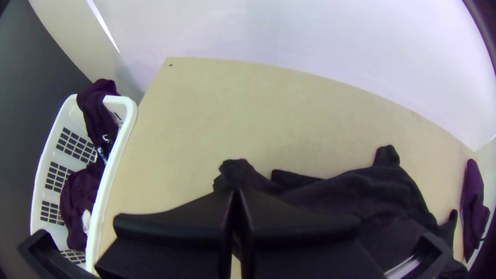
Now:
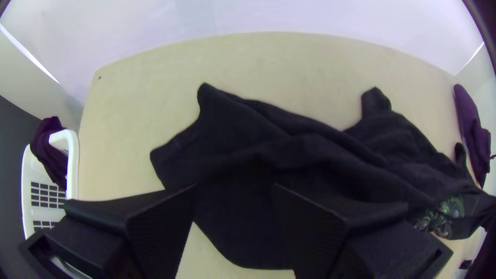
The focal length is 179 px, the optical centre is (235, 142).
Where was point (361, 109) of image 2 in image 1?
[374, 159]
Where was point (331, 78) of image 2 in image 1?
[358, 128]
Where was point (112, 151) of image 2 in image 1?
[169, 131]
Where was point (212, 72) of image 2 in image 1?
[269, 97]
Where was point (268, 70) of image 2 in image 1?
[312, 109]
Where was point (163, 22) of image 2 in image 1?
[234, 35]
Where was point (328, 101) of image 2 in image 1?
[350, 146]
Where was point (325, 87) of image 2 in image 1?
[351, 134]
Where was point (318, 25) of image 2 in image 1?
[363, 77]
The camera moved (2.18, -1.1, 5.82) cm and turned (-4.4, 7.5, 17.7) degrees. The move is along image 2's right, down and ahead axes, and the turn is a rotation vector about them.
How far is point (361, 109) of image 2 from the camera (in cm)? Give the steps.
In image 1: (374, 159)
Lens distortion: too large to triangulate
Estimated depth ~ 19.2 cm
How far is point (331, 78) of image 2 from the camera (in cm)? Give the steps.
In image 1: (358, 128)
Lens distortion: too large to triangulate
Estimated depth ~ 20.8 cm
